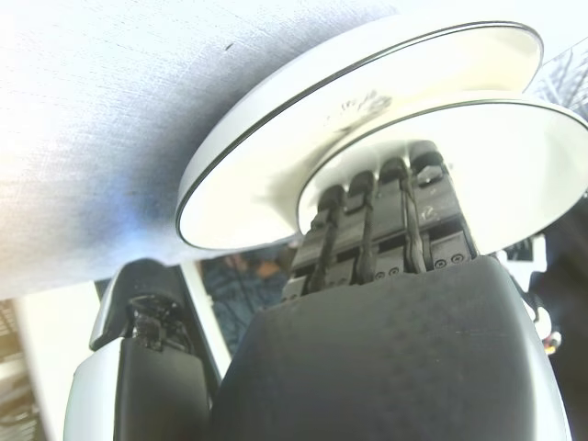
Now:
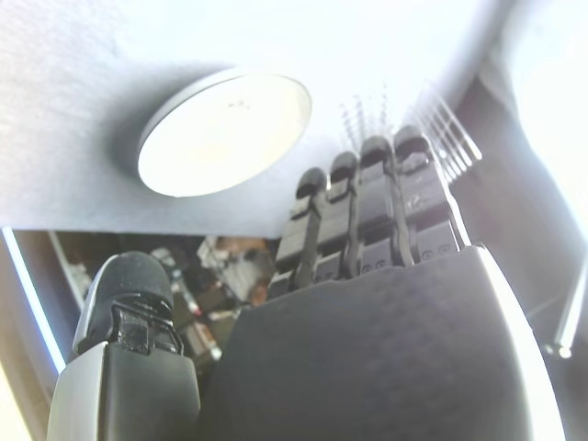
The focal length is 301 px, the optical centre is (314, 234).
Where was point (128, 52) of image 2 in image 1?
[72, 37]
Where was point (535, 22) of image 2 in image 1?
out of view
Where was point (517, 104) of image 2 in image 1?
out of view
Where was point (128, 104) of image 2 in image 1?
[147, 141]
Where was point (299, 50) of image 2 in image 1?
out of view
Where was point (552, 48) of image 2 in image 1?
out of view
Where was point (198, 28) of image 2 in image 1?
out of view
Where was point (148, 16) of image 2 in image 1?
out of view
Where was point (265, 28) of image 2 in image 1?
out of view
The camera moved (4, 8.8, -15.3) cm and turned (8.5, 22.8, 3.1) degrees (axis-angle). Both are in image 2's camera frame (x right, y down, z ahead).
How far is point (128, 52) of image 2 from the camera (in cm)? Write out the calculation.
In image 1: (72, 37)
Lens distortion: too large to triangulate
Estimated depth ≈ 20.2 cm
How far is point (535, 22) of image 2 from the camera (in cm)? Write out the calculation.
In image 1: out of view, so can't triangulate
Estimated depth ≈ 40.7 cm
